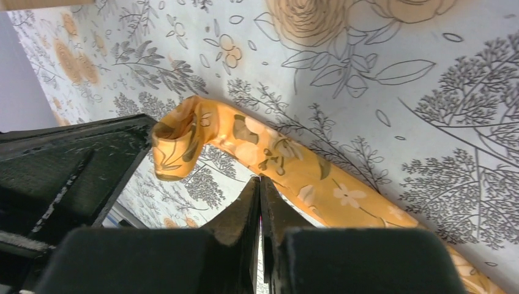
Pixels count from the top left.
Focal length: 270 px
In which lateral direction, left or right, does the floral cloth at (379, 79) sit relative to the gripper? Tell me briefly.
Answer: From what I can see, right.
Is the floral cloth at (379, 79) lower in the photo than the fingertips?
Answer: No.
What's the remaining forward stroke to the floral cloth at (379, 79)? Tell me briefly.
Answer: About 0.9cm along the axis.
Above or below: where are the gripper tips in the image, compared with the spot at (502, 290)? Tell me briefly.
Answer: In the image, the gripper tips are above the spot at (502, 290).
